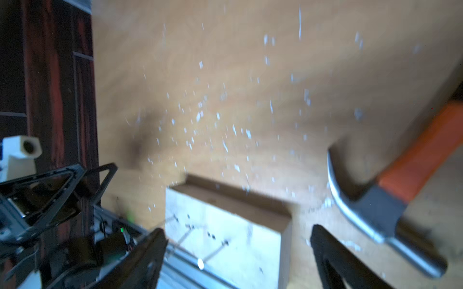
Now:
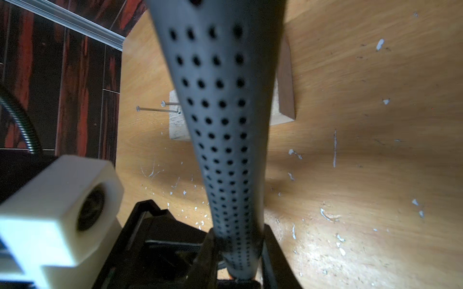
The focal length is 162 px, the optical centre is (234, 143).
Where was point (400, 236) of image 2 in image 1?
[346, 68]
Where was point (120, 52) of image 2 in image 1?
[88, 14]
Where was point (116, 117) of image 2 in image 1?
[92, 84]
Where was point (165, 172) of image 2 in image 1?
[152, 112]
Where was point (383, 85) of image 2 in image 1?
out of view
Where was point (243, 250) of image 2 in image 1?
moved
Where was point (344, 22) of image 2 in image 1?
out of view
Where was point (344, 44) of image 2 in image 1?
out of view
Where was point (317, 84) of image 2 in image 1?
out of view
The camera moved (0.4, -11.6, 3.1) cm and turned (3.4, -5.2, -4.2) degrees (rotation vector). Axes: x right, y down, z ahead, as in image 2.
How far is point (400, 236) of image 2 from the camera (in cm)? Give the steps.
Match in image 1: (346, 68)
Lens distortion: small, but non-square pixels can throw off triangulation
Estimated depth ≈ 12.0 cm
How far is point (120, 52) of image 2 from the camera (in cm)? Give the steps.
Match in image 1: (88, 14)
Lens distortion: small, but non-square pixels can throw off triangulation
Estimated depth ≈ 68.4 cm
